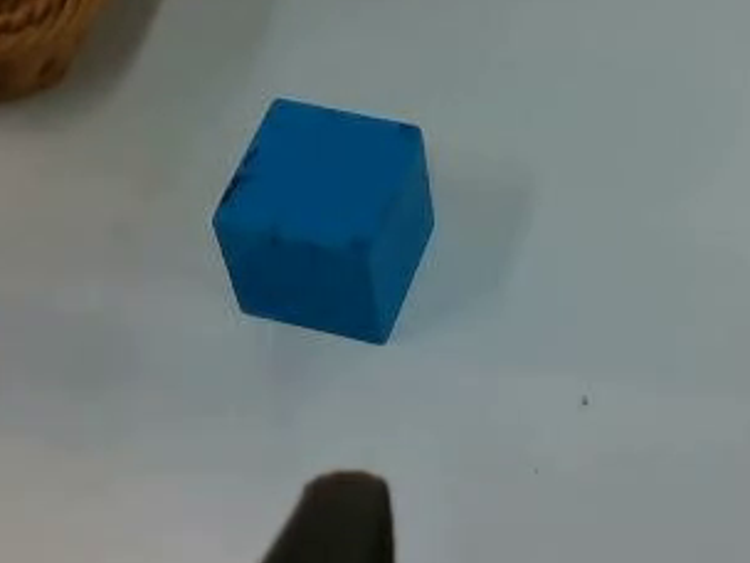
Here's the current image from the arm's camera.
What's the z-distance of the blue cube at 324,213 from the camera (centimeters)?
From the lens, the blue cube at 324,213 is about 42.9 cm away.
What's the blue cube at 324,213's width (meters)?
The span of the blue cube at 324,213 from edge to edge is 0.066 m.
